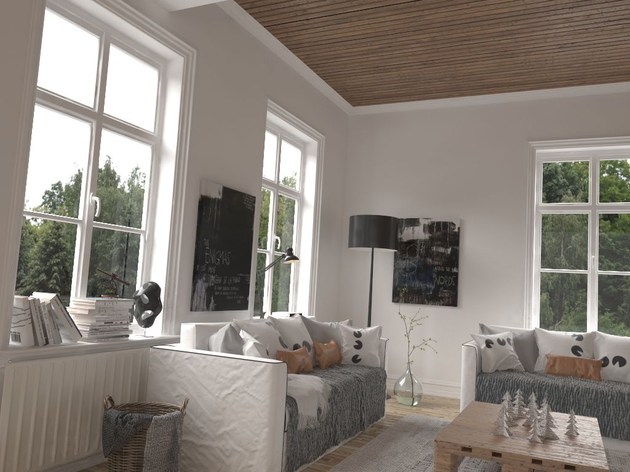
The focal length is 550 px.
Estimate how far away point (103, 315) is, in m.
3.10
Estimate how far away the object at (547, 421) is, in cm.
295.0
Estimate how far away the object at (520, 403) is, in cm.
340.3
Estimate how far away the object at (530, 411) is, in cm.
319.4
